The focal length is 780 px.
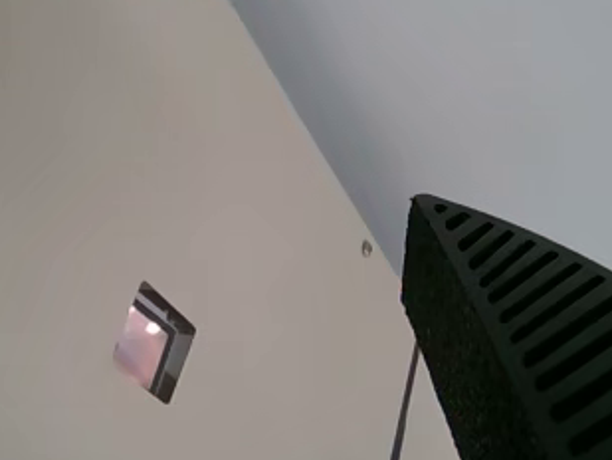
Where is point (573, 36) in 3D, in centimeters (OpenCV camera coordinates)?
(17.8, -12.9, 52.9)

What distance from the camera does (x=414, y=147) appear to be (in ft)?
2.141

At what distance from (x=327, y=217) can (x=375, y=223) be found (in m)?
0.120

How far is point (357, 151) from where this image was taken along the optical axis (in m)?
0.674

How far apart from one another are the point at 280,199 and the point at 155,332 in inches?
6.37

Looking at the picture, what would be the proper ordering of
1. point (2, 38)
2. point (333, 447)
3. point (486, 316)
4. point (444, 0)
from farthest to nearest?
point (333, 447) → point (444, 0) → point (2, 38) → point (486, 316)

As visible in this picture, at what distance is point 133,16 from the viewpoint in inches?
16.95

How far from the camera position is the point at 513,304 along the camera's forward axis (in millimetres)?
104

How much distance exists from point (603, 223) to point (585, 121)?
11.5 centimetres

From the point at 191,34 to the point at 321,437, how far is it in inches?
13.19

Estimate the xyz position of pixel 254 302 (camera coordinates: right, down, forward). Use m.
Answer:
(-0.037, 0.051, 0.546)

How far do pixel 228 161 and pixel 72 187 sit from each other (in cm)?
14.5

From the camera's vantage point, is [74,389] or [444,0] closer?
[74,389]

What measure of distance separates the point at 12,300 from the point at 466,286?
30.0 centimetres

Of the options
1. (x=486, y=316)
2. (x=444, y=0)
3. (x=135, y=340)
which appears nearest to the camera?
(x=486, y=316)

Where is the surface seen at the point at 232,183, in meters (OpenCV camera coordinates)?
(-0.050, -0.031, 0.520)

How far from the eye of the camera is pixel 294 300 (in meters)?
0.592

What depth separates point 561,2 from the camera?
511 millimetres

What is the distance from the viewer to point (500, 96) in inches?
23.01

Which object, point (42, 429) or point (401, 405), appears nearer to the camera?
point (42, 429)

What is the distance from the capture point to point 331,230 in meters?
0.644

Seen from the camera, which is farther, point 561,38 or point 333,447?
point 333,447

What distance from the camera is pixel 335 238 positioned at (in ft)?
2.126
